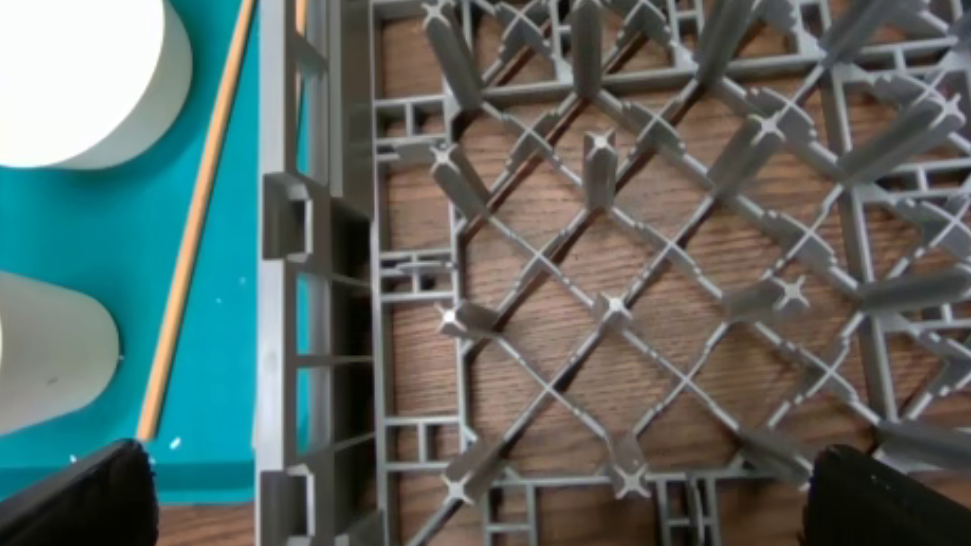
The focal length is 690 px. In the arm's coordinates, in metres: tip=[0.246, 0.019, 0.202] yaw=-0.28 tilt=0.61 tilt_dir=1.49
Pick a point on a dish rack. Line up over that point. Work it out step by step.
Dish rack: at (862, 9)
Going straight down, the gripper lands at: (541, 393)
Offset right in the image: about 0.120 m
Offset up in the image: about 0.141 m
Image right, in the arm's axes = (cos(yaw), sin(yaw)) = (cos(-0.28), sin(-0.28)) = (0.961, -0.276)
Image up, in the arm's axes = (-sin(yaw), cos(yaw)) = (0.276, 0.961)
Move = offset right * image right + offset up * image up = 0.120 * (0.961, -0.276) + 0.141 * (0.276, 0.961) = (0.154, 0.102) m
Target = tip + move = (0.246, 0.019) + (0.154, 0.102) = (0.400, 0.121) m
Distance to move = sqrt(0.154^2 + 0.102^2) = 0.185 m
Lined up already (within 0.02 m)? 0.185 >= 0.02, so no
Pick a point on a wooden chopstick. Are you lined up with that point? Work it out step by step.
Wooden chopstick: at (168, 343)
Going straight down, the gripper lands at: (541, 393)
Offset right in the image: about -0.179 m
Offset up in the image: about 0.018 m
Image right, in the arm's axes = (cos(yaw), sin(yaw)) = (cos(-0.28), sin(-0.28)) = (0.961, -0.276)
Image up, in the arm's axes = (-sin(yaw), cos(yaw)) = (0.276, 0.961)
Move = offset right * image right + offset up * image up = -0.179 * (0.961, -0.276) + 0.018 * (0.276, 0.961) = (-0.167, 0.067) m
Target = tip + move = (0.246, 0.019) + (-0.167, 0.067) = (0.079, 0.086) m
Distance to move = sqrt((-0.167)^2 + 0.067^2) = 0.180 m
Lined up (within 0.02 m)? 0.180 >= 0.02, so no
